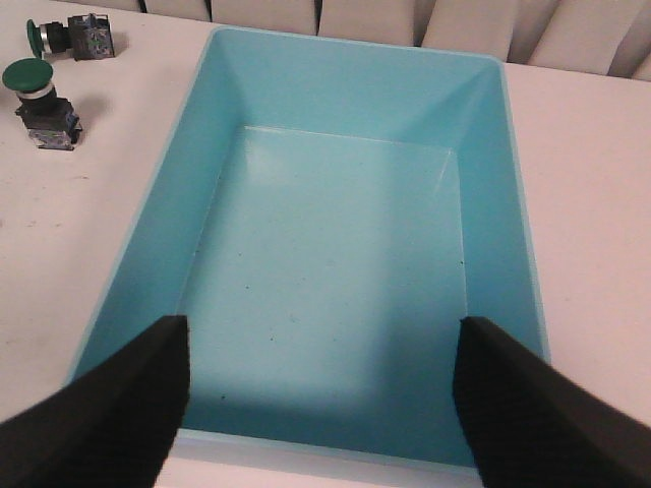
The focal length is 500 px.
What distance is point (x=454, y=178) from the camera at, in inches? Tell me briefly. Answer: Point (x=454, y=178) is at a depth of 18.0 in.
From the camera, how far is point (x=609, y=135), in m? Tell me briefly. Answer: The range from the camera to point (x=609, y=135) is 0.509 m.
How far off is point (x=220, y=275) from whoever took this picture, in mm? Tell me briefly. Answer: Along the camera's viewing axis, point (x=220, y=275) is 385 mm out.
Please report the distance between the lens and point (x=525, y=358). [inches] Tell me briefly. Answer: The z-distance from the camera to point (x=525, y=358) is 3.7 in.
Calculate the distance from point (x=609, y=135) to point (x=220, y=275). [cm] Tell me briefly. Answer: Measured in 3D, the distance from point (x=609, y=135) to point (x=220, y=275) is 40.9 cm.
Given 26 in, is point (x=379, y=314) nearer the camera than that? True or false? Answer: true
